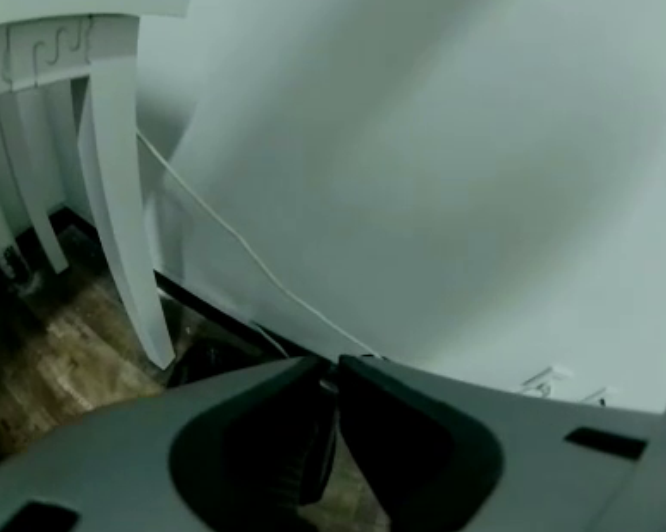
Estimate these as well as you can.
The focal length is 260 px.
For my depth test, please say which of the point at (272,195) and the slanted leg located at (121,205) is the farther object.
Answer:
The more distant is the point at (272,195).
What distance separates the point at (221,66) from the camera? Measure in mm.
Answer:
Depth: 284 millimetres.
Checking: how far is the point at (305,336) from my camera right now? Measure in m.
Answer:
It's 0.636 metres away.
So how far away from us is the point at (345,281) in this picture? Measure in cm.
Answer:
That's 47.7 centimetres.
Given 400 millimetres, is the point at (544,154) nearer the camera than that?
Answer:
Yep
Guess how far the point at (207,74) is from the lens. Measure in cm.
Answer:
29.5 centimetres.
